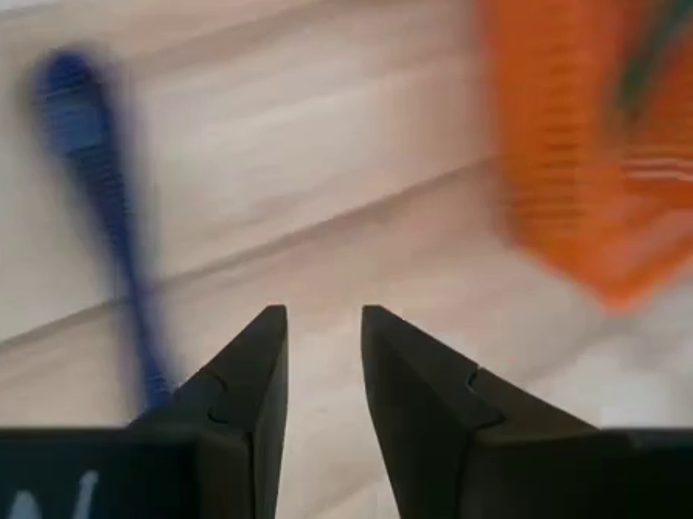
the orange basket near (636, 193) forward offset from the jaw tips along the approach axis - 15.6 cm
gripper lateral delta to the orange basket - Right 17.3 cm
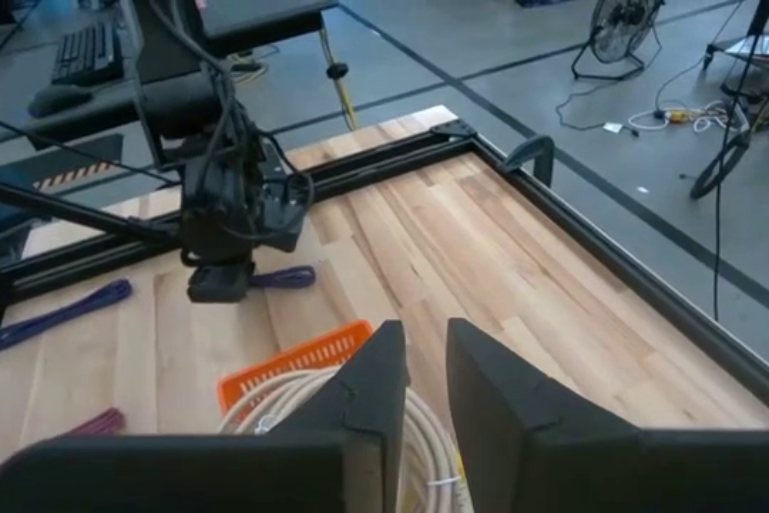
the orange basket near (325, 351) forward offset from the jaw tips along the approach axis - 30.7 cm
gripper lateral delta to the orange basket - Left 7.0 cm
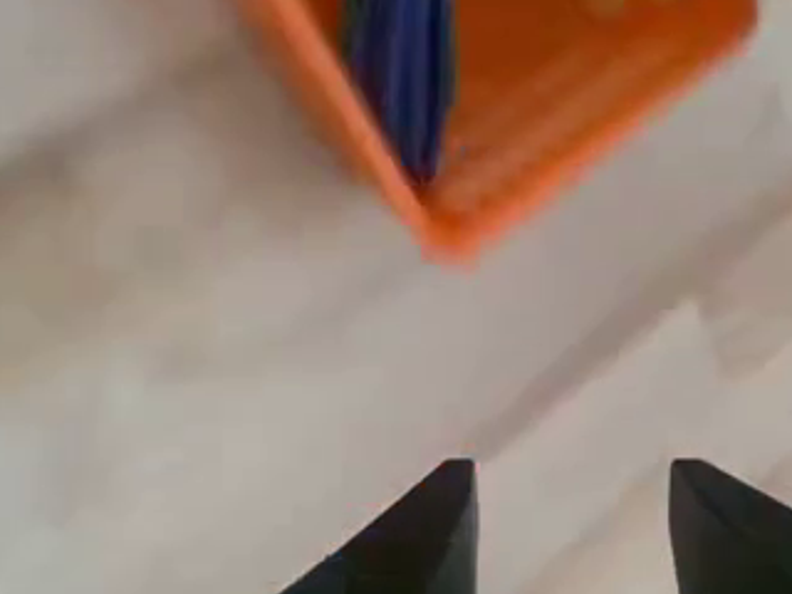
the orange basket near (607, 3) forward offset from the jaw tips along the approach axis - 15.7 cm
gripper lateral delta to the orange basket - Right 1.9 cm
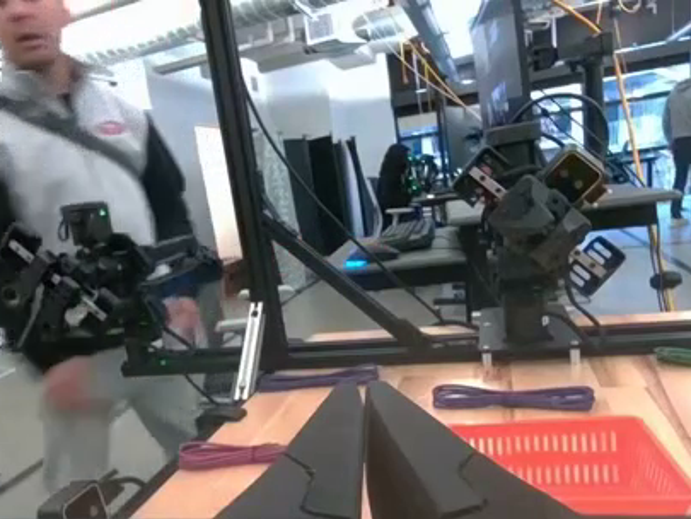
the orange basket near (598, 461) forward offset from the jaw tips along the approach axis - 26.3 cm
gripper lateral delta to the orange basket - Right 21.2 cm
